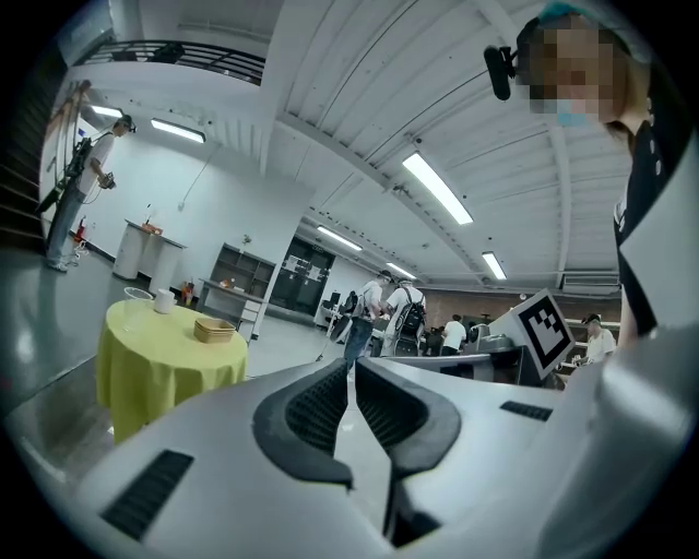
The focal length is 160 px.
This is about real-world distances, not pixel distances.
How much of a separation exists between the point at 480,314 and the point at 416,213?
336.8cm

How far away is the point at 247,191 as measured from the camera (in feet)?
7.070

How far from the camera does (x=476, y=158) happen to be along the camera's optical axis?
117.4 centimetres

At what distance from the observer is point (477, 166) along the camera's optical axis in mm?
1246

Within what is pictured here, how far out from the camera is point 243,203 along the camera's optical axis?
2.137 m

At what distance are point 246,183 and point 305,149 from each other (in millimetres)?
1109

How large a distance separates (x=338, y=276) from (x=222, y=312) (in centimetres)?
294.8

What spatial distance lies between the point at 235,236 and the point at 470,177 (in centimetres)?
315.3

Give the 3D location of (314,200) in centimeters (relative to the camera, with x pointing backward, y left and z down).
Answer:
(-300.9, 66.6, -156.3)

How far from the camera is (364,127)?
4.329 ft

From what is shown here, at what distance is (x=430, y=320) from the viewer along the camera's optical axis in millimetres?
4375

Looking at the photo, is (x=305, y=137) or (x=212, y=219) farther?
(x=212, y=219)

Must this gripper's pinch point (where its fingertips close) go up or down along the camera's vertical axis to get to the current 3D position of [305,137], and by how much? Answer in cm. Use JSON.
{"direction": "up", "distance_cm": 160.7}

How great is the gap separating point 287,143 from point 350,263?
3272 millimetres

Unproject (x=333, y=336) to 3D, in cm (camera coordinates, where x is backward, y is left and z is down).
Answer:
(-209.5, 18.9, 75.0)

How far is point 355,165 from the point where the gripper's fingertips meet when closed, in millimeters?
2119

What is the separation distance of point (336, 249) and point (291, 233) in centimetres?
189.6

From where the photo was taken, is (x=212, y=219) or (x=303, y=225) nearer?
(x=212, y=219)

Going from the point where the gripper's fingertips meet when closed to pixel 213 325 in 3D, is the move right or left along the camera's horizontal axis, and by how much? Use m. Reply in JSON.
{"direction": "left", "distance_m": 0.575}

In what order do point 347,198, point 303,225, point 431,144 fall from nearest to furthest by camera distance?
point 431,144, point 347,198, point 303,225

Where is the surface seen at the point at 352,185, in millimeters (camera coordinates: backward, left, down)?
(-2296, -63, -1443)

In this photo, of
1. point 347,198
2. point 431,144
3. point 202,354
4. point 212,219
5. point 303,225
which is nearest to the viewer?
point 202,354

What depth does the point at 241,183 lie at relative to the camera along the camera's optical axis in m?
2.097

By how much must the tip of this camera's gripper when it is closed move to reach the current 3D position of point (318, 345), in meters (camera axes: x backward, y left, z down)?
(-3.140, 0.622, 1.310)

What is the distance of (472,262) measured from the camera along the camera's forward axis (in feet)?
10.510

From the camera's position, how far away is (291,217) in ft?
8.330

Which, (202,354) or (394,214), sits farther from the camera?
(394,214)
